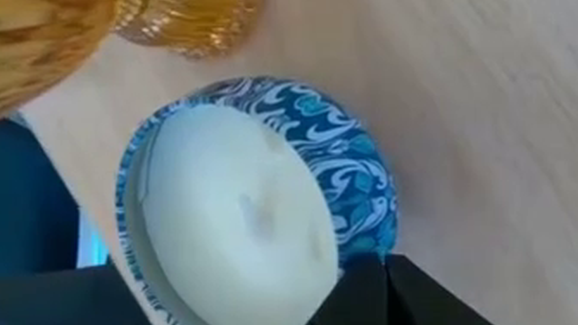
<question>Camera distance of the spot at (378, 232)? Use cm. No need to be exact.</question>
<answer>Roughly 11 cm.</answer>
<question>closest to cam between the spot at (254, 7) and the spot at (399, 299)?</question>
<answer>The spot at (399, 299) is in front.</answer>
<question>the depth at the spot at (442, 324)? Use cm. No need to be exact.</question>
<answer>That's 7 cm.</answer>
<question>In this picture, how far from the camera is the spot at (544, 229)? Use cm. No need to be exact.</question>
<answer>Approximately 12 cm.</answer>
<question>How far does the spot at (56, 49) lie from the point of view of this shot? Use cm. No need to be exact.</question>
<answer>It's about 10 cm away.</answer>
